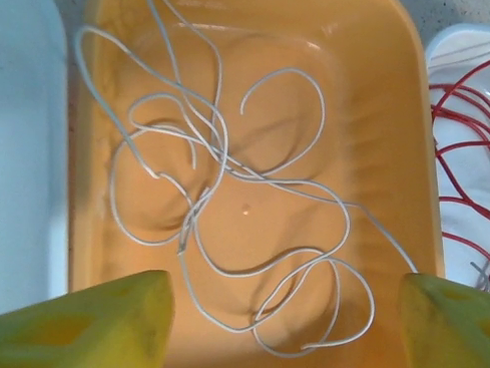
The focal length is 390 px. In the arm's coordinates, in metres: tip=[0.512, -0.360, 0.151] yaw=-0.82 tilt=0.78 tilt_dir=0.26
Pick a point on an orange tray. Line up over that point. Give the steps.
Orange tray: at (400, 91)
Spot straight below the gripper: (184, 258)
Offset right in the picture ≈ 0.102 m
Offset up in the picture ≈ 0.090 m
Picture right, in the arm's axes = (cos(yaw), sin(yaw)) = (cos(-0.82), sin(-0.82)) = (0.682, -0.731)
Picture up, in the arm's axes = (-sin(yaw), cos(yaw)) = (0.731, 0.682)
Move = offset right × picture right + offset up × picture up = 0.102 × (0.682, -0.731) + 0.090 × (0.731, 0.682) = (0.135, -0.013) m
Goal = tip + move = (0.512, -0.360) + (0.135, -0.013) = (0.647, -0.373) m
Length of the move = √(0.135² + (-0.013)²) = 0.136 m
Lined up before the move (within 0.02 m)? 0.136 ≥ 0.02, so no
